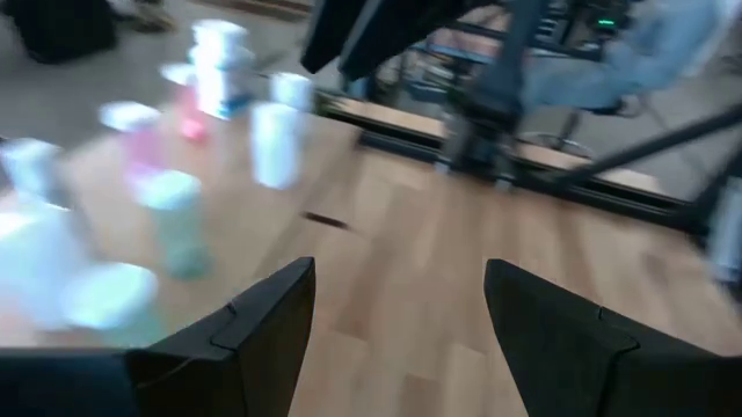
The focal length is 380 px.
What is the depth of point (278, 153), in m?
0.292
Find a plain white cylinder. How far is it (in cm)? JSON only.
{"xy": [274, 134], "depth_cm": 28.3}
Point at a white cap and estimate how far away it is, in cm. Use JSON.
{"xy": [107, 295], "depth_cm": 14.2}
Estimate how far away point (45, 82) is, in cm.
244.8
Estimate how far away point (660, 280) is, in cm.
51.4
